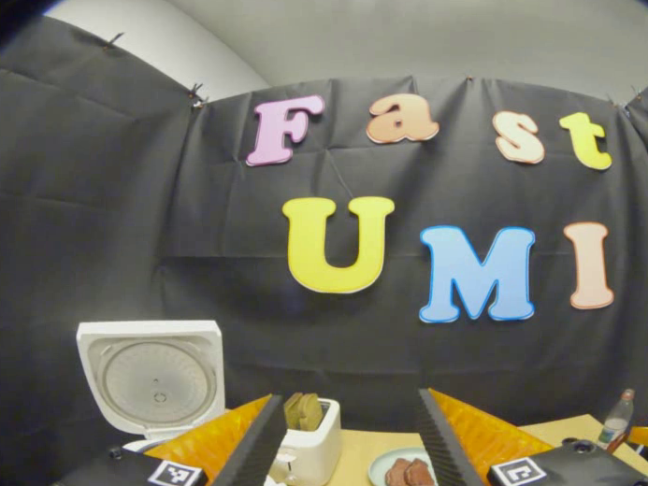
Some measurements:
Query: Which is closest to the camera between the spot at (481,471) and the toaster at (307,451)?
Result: spot at (481,471)
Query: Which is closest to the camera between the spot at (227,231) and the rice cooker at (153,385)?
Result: rice cooker at (153,385)
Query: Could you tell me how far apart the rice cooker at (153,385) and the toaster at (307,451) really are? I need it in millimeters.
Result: 329
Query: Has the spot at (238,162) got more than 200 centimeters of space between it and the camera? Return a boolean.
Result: false
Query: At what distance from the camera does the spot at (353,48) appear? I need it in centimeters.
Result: 202.8
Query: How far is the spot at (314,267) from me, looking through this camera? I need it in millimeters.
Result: 933
